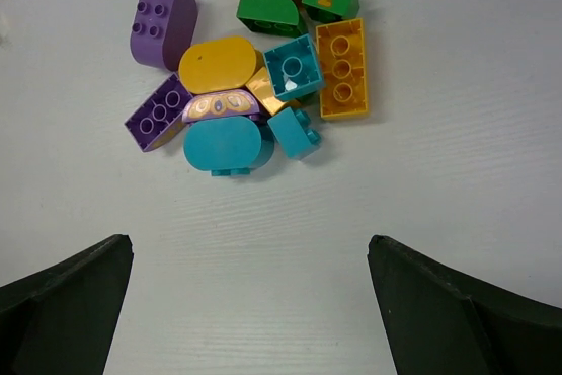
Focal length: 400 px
- Held up as a printed transparency and seen from its reverse side, which side of the purple rectangular plastic brick at pixel (x=166, y=11) would the teal square plastic brick at pixel (x=293, y=63) be on, right or left?
- Left
- Working right-to-left across the frame, which of the purple rectangular plastic brick at pixel (x=166, y=11) and the teal square plastic brick at pixel (x=293, y=63) gets handled last, the purple rectangular plastic brick at pixel (x=166, y=11) or the teal square plastic brick at pixel (x=293, y=63)?
- The purple rectangular plastic brick
